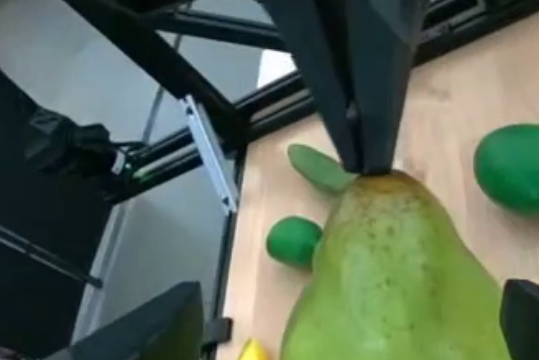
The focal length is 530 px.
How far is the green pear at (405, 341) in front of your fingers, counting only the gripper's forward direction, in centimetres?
1.5 centimetres
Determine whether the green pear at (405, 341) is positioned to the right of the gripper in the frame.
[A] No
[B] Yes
B
